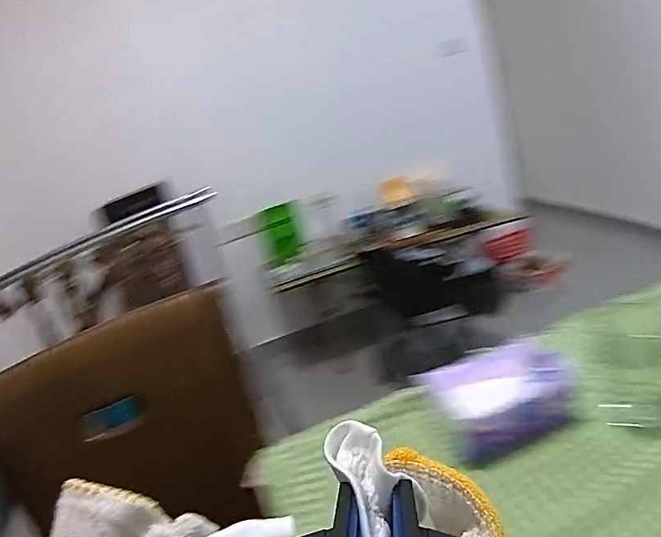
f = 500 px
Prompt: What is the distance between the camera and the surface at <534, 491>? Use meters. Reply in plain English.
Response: The distance between the camera and the surface at <534, 491> comes out to 0.38 metres.

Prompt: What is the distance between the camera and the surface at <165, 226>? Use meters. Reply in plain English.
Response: The distance between the camera and the surface at <165, 226> comes out to 1.84 metres.

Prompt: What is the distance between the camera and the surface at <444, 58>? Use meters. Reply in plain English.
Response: The distance between the camera and the surface at <444, 58> comes out to 2.54 metres.

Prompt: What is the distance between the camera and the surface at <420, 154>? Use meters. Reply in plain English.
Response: The distance between the camera and the surface at <420, 154> comes out to 2.61 metres.

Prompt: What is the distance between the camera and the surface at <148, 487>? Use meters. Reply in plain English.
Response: The distance between the camera and the surface at <148, 487> comes out to 0.60 metres.

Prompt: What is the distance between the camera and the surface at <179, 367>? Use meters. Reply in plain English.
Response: The distance between the camera and the surface at <179, 367> comes out to 0.61 metres.

